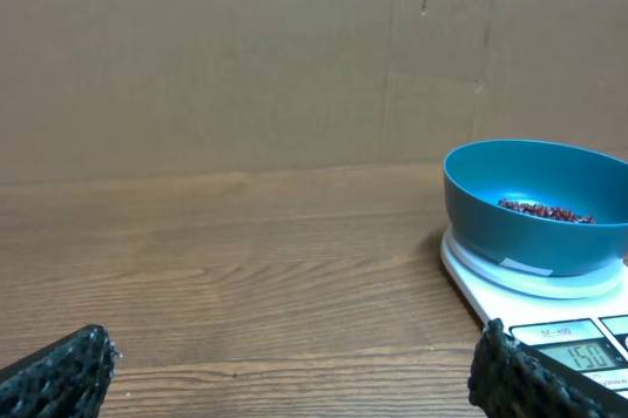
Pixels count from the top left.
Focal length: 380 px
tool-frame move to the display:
right by 8 inches / down by 5 inches / forward by 5 inches
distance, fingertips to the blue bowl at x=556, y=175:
16 inches
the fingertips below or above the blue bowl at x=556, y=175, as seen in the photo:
below
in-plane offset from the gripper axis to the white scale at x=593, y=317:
right by 9 inches / down by 5 inches
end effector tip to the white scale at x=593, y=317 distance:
12 inches
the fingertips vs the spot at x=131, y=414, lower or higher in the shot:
higher
